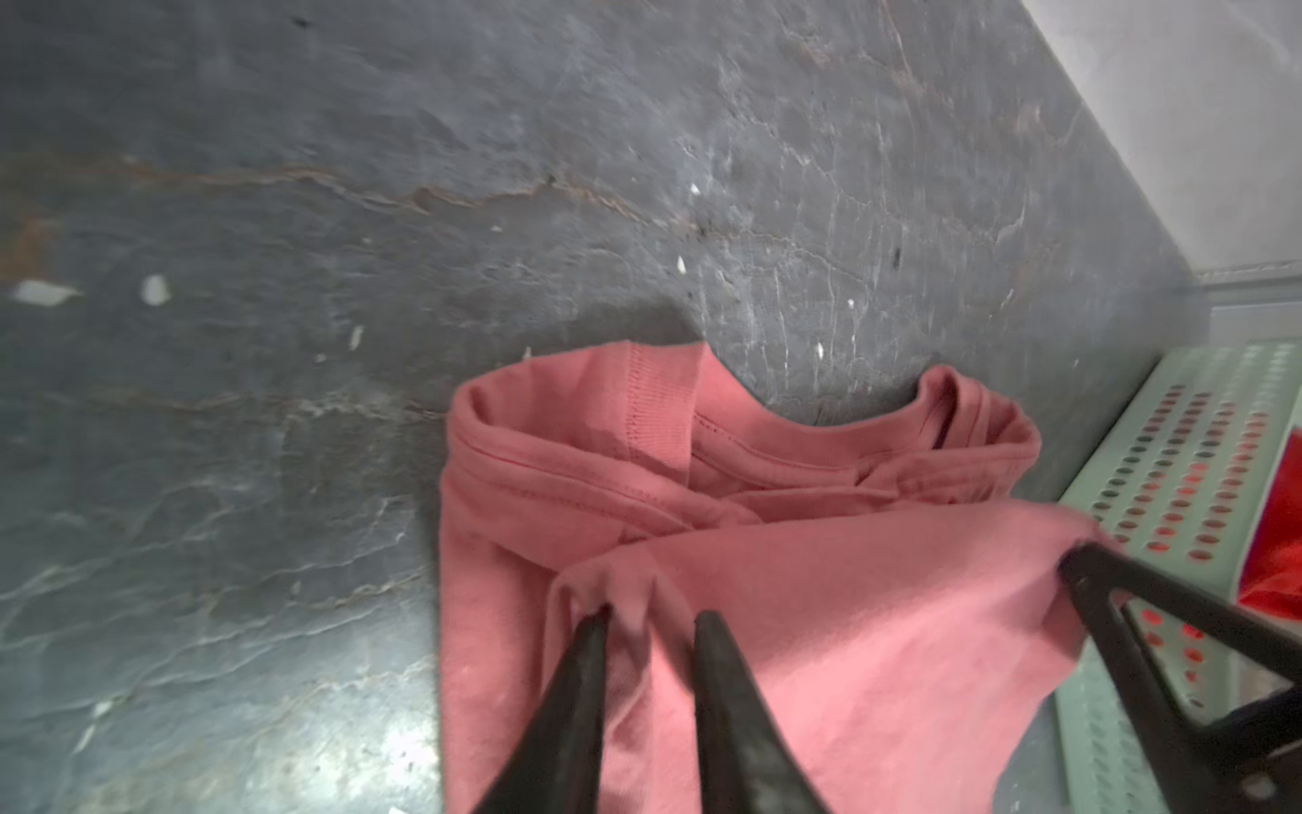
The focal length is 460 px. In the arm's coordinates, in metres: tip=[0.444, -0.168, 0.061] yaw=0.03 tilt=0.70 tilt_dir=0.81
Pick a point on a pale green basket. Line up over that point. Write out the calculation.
Pale green basket: at (1173, 484)
Spot straight below the gripper: (648, 651)
Gap right in the image ≈ 0.376 m
Gap up in the image ≈ -0.007 m, after correcting for the viewing angle (in raw pixels, the point is above the landing spot)
Image right, in the arm's axes = (cos(yaw), sin(yaw)) = (cos(0.03), sin(0.03)) = (1.000, 0.030)
Image up, in the arm's axes = (-sin(yaw), cos(yaw)) = (-0.030, 1.000)
Move = gap right · image right + gap up · image up = 0.376 · (1.000, 0.030) + (-0.007) · (-0.030, 1.000) = (0.376, 0.004) m
New position = tip + move = (0.444, -0.168) + (0.376, 0.004) = (0.820, -0.164) m
Distance to move = √(0.376² + 0.004²) = 0.376 m
Lined up before moving (within 0.02 m)? 0.376 ≥ 0.02, so no
